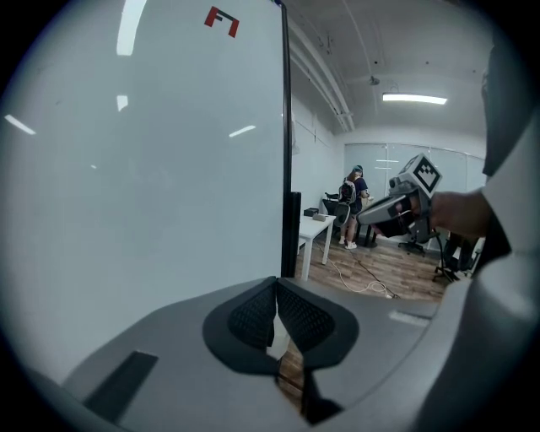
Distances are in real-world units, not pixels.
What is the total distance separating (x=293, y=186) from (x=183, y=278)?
185.5cm

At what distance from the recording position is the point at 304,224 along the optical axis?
1.37m

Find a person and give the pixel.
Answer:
(353,207)

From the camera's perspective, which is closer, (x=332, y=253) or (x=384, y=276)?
(x=384, y=276)

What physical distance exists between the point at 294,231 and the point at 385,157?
3803 mm

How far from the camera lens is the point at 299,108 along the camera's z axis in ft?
5.49

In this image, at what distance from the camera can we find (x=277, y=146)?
0.17 m

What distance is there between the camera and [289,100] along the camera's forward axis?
0.17 meters

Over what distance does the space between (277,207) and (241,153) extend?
9.6cm

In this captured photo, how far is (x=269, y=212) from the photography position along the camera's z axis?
7.27 inches

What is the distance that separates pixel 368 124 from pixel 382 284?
364.1 centimetres

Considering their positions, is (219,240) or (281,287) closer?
(281,287)

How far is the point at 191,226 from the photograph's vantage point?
103mm

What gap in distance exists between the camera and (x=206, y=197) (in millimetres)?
111

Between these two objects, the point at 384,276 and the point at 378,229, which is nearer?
the point at 378,229

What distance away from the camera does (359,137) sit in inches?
104.12

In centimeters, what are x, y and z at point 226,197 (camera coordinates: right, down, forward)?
(-4.6, -1.9, 12.7)

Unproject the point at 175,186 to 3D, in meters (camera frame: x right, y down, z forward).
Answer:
(-0.078, -0.023, 0.088)
